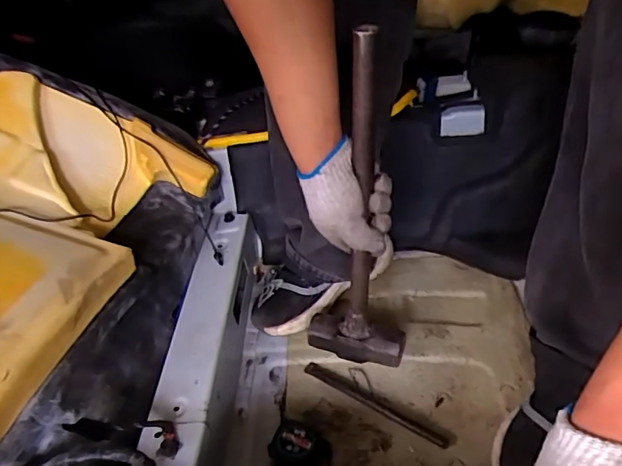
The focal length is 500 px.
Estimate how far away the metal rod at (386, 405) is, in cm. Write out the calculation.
Endpoints: (307, 364), (450, 445)
Real size ≈ 22.4 cm
Size in pixels = sqrt((450 - 307)^2 + (445 - 364)^2) = 164 px
Depth = focal length * real size / size in pixels = 500 * 22.4 / 164 = 68.3 cm
